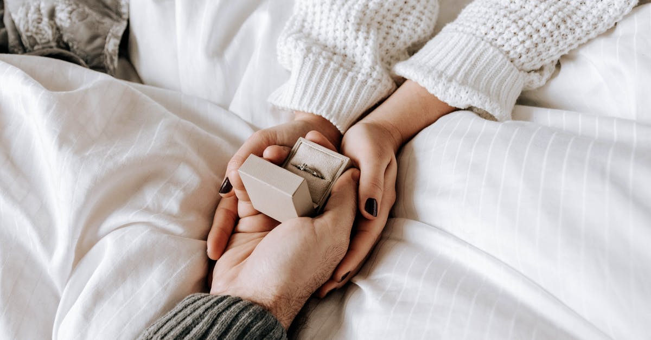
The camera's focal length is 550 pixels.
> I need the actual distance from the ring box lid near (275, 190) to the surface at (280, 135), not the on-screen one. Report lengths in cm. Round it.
Best guess: 14 cm.
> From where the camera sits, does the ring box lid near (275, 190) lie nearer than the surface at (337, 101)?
Yes.
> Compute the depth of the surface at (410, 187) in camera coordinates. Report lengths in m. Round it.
0.51 m or so.
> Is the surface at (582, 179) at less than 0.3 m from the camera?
No.
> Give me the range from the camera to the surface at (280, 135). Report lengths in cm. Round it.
About 54 cm from the camera.
